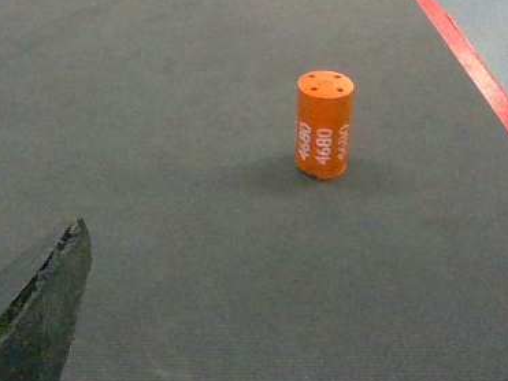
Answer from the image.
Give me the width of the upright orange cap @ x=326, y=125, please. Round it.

Somewhere near 4 centimeters.

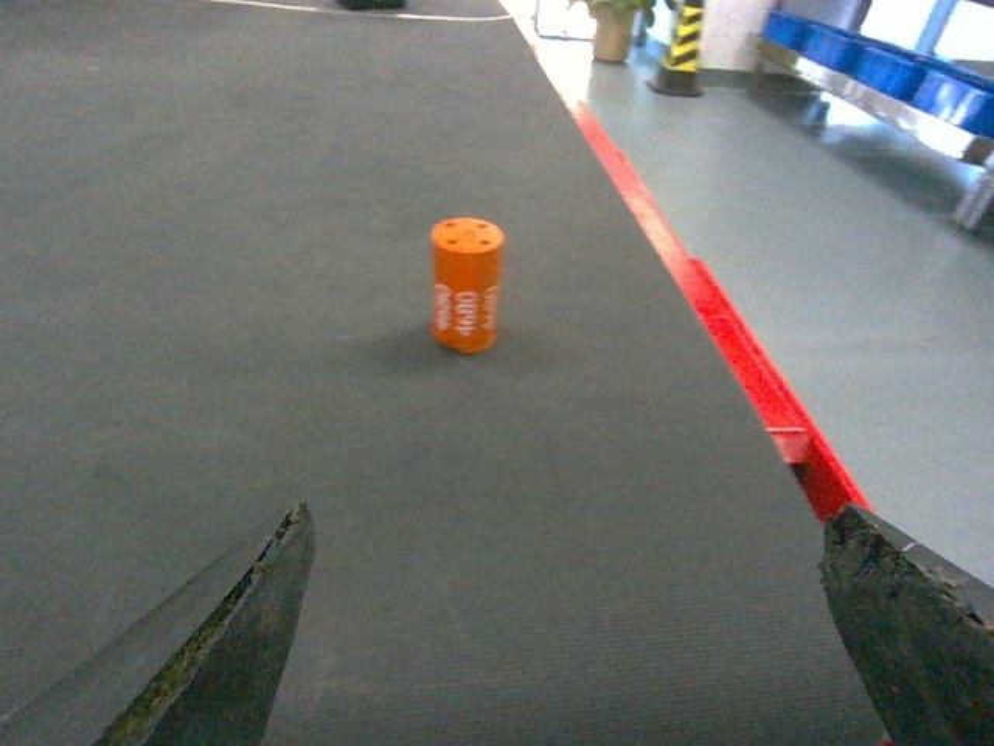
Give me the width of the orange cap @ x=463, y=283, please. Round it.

Somewhere near 4 centimeters.

